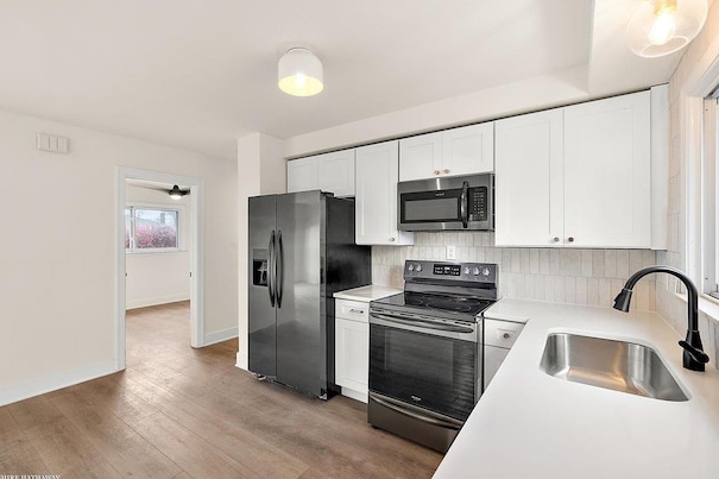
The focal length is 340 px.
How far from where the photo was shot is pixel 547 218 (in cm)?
226

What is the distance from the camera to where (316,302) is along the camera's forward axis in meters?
2.86

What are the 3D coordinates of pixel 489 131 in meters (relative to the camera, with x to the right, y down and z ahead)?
(0.93, -0.78, 2.48)

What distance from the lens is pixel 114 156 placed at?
141 inches

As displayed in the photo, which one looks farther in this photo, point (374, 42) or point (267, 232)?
point (267, 232)

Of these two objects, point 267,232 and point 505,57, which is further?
point 267,232

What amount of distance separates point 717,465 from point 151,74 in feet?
9.88

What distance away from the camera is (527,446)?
30.2 inches

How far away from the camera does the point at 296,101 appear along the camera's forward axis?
271cm

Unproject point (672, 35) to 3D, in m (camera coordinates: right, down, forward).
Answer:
(0.97, -0.63, 1.07)

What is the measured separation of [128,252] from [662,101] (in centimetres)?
767

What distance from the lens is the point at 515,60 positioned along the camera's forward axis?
2.06 m

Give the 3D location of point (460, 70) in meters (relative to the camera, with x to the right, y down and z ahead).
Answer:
(0.64, -1.07, 2.18)

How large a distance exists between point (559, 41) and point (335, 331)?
2490mm

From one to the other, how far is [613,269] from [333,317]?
2077 mm

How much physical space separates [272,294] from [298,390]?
88 cm

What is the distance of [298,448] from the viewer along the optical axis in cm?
226

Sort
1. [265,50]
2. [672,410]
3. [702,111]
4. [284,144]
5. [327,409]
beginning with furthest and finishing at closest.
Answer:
[284,144], [327,409], [265,50], [702,111], [672,410]

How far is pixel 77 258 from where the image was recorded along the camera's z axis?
3.31 metres

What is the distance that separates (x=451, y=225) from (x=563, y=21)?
1346 mm

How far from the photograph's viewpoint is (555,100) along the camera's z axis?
2.20 metres

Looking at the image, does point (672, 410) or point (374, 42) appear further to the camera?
point (374, 42)

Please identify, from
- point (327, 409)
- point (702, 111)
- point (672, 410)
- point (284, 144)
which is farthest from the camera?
point (284, 144)
